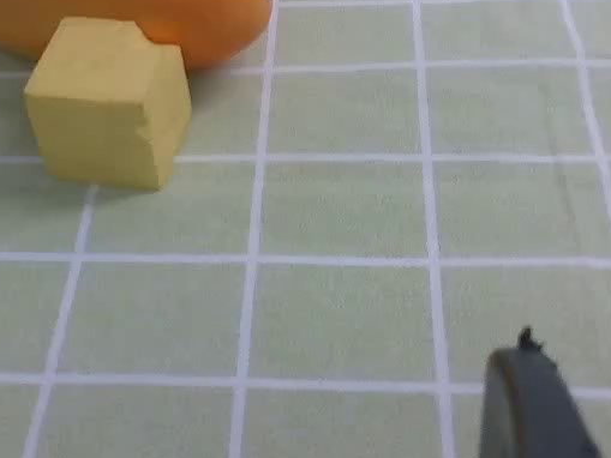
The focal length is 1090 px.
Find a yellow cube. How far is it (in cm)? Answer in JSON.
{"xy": [109, 100], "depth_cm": 29.9}
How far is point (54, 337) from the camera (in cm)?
28.7
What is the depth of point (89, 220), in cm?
31.6
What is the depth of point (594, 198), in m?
0.302
